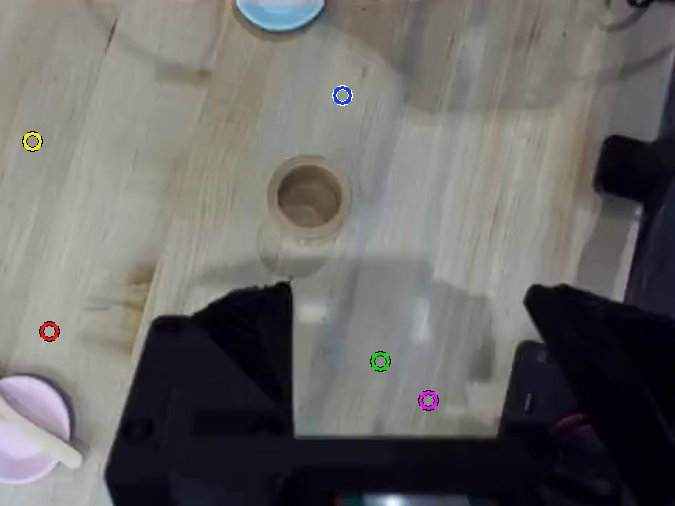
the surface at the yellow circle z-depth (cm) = 39.6
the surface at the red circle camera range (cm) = 38.1
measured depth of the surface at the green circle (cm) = 39.4
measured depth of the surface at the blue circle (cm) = 41.6
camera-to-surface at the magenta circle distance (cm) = 39.3
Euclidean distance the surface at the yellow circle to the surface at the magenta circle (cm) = 37.3
